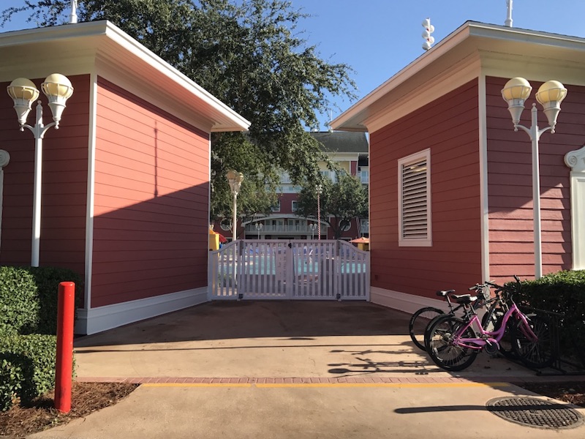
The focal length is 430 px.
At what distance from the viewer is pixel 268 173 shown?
51.7 ft

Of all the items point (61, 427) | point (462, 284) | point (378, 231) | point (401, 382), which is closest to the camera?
point (61, 427)

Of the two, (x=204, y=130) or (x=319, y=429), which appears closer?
(x=319, y=429)

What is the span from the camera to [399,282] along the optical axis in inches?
357

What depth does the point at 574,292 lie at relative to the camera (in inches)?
189

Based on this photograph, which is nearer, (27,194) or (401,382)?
(401,382)

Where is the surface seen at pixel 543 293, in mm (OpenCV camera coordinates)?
(2960, 875, 5035)

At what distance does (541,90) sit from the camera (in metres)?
5.58

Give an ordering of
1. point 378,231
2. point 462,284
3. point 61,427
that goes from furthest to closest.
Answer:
1. point 378,231
2. point 462,284
3. point 61,427

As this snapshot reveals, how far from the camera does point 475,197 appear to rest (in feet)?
22.3

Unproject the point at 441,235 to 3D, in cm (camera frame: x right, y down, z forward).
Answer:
(269, 28, 771)

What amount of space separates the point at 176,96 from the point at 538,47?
21.5 feet

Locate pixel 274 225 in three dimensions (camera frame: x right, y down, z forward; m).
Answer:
(-2.31, 0.80, 55.12)

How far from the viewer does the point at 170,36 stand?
12961 millimetres

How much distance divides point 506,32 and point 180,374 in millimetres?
6429

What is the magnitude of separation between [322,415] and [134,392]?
1871 mm

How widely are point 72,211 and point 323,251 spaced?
5758 millimetres

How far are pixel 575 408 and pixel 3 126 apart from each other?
29.2 feet

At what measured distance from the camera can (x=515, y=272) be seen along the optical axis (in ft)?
22.0

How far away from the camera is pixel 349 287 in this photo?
34.6 feet

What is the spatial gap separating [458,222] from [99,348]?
5.87 metres

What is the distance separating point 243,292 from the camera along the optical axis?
1063 centimetres

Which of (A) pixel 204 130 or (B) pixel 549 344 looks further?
(A) pixel 204 130
